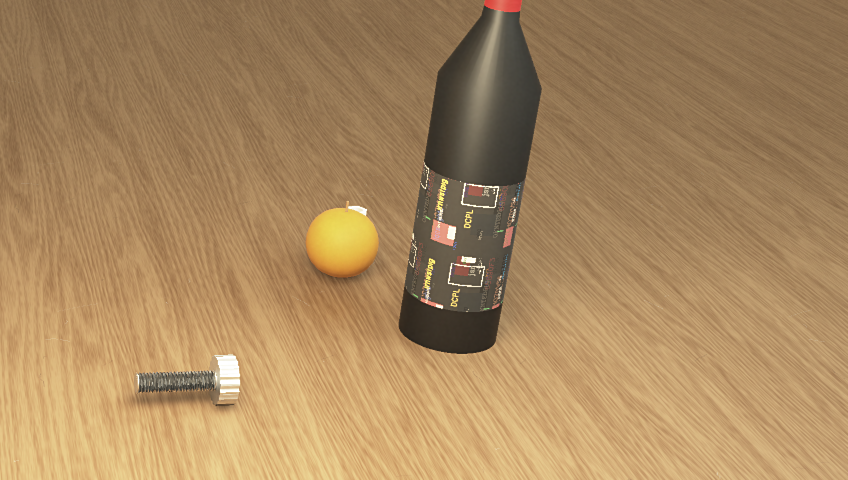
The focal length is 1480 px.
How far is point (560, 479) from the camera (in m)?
1.10
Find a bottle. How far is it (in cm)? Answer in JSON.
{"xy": [471, 186], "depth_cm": 122.1}
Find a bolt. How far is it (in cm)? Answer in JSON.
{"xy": [212, 380], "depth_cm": 111.9}
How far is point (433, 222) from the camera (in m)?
1.25
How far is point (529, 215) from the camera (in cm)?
163.6
